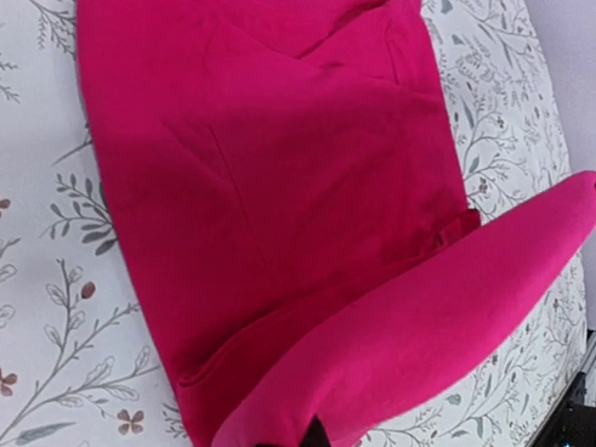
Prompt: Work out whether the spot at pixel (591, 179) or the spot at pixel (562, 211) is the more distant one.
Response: spot at pixel (591, 179)

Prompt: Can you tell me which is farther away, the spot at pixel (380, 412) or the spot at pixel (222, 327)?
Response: spot at pixel (222, 327)

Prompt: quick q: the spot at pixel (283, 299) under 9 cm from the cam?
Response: Nope

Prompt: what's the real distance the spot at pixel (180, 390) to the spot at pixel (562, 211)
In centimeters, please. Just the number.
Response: 20.6

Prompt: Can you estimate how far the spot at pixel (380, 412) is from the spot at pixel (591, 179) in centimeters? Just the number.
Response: 21.6

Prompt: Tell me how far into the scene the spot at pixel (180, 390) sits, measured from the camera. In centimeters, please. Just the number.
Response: 17.6

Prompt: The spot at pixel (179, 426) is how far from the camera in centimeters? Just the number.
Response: 18.0

